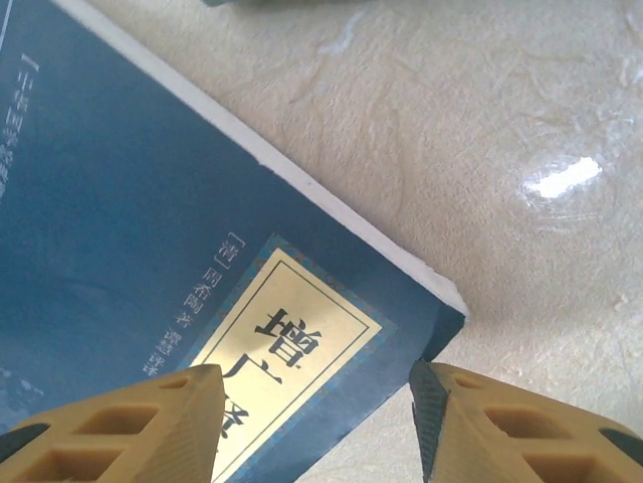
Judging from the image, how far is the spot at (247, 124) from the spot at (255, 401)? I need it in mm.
74
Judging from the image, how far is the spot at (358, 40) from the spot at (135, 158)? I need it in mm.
57
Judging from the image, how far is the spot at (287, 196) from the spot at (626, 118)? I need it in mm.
70
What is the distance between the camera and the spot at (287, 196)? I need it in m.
0.085
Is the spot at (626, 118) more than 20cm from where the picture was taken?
No.
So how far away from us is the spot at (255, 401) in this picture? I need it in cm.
11.0
